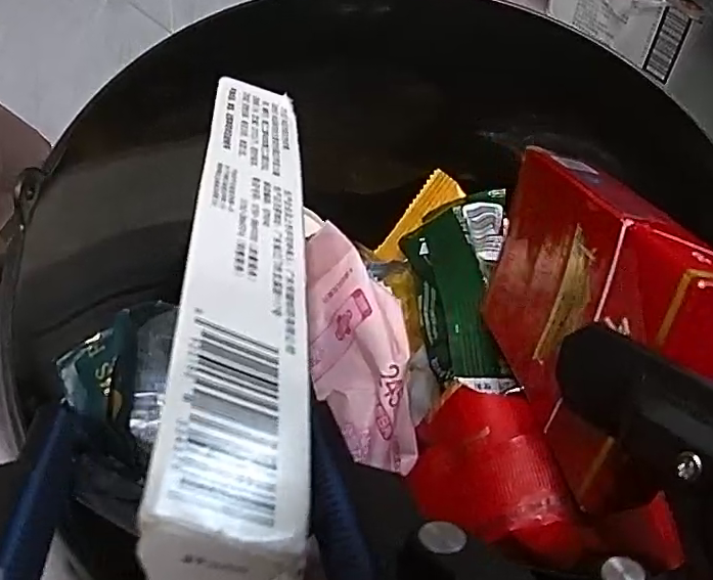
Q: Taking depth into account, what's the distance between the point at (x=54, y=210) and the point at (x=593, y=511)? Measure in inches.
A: Roughly 6.0 inches.
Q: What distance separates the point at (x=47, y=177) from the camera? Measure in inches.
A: Somewhere near 5.8 inches.
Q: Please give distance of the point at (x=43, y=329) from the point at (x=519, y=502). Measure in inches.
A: roughly 4.7 inches
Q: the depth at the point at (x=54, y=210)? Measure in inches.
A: Maybe 5.9 inches.
